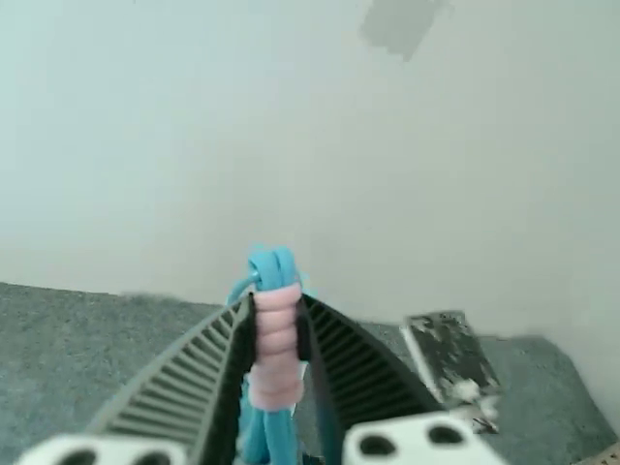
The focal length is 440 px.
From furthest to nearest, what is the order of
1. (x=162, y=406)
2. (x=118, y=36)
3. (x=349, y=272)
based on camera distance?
(x=349, y=272)
(x=118, y=36)
(x=162, y=406)

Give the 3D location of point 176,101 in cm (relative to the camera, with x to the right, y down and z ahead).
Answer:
(-11.5, -11.6, 37.9)

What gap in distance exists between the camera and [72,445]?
70 mm

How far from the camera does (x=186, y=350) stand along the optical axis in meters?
0.100

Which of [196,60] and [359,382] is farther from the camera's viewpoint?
[196,60]

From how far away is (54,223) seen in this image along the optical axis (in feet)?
1.459

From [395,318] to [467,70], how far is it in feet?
1.021

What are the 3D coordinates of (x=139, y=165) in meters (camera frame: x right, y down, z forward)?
(-0.161, -0.067, 0.416)

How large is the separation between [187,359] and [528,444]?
0.535 meters

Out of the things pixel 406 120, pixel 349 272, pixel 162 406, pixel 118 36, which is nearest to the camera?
pixel 162 406

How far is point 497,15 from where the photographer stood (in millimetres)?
364

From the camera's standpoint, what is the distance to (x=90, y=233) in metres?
0.461

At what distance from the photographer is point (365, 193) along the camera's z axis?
478mm

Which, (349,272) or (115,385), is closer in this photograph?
(115,385)

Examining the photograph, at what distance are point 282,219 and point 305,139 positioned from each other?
10.2 cm

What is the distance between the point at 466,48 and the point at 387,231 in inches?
8.45

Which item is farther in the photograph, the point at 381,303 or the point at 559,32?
the point at 381,303

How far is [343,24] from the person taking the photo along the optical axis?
35.2 cm

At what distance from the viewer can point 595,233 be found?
23.14 inches

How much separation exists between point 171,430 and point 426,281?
1.807 ft

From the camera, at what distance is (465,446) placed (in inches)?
2.83

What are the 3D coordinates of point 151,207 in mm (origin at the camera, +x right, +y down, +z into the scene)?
(-163, -29, 450)

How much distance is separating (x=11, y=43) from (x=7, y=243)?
213 mm
